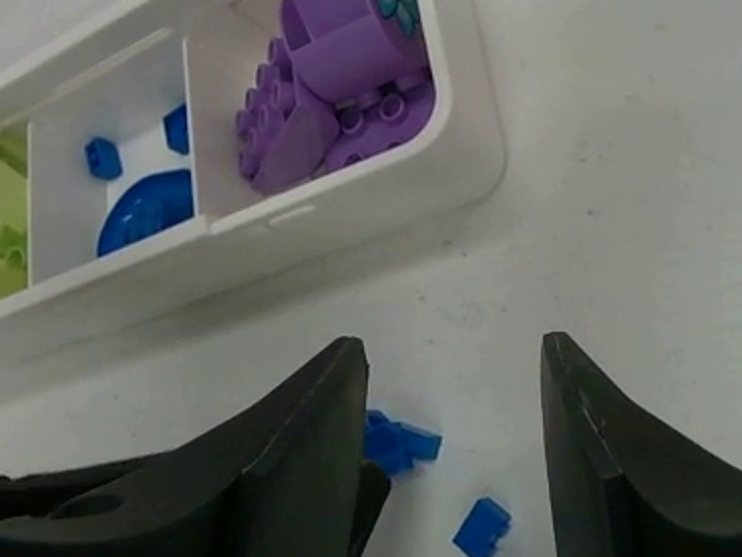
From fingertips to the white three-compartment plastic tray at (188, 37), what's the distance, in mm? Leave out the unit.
197
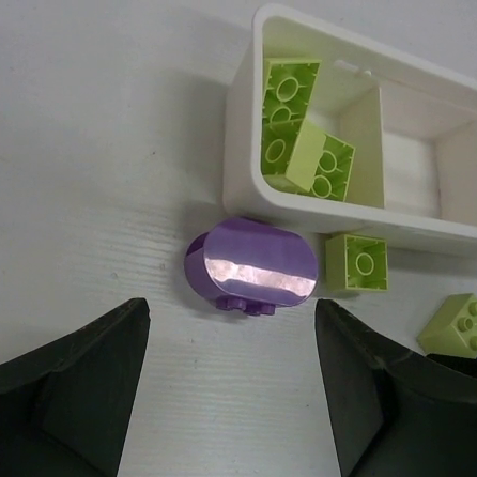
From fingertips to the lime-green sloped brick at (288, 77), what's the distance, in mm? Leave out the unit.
127
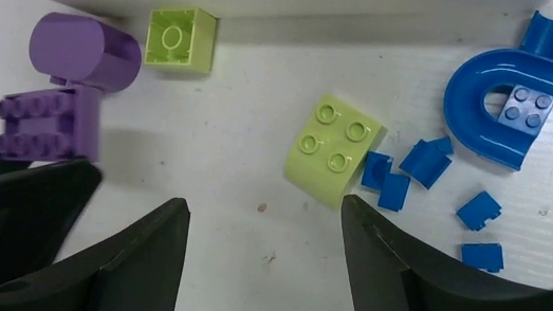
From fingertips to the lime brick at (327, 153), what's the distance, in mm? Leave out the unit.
54
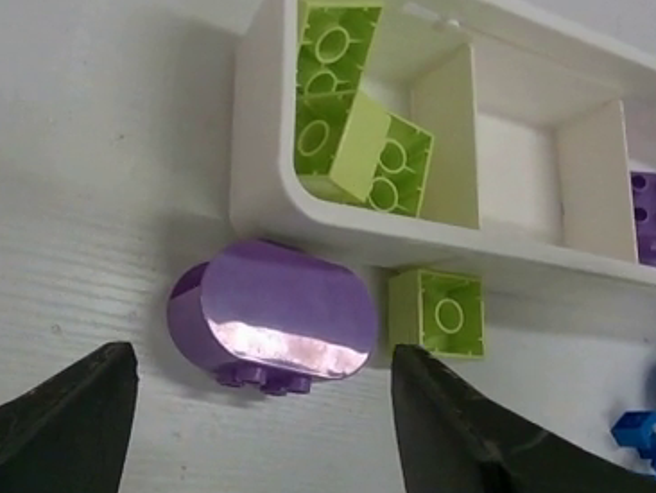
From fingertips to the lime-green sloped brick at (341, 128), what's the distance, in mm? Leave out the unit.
102
